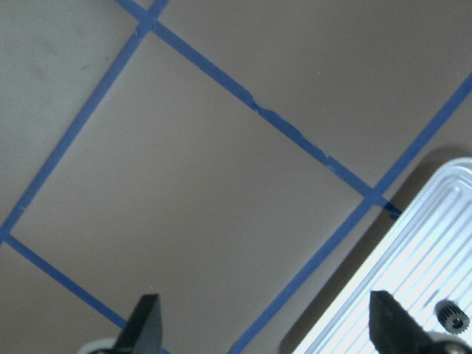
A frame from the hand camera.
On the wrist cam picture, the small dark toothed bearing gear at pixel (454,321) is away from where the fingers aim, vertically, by 81 mm down.
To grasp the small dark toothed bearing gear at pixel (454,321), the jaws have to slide right.
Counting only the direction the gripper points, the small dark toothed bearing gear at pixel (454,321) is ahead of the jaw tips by 126 mm.
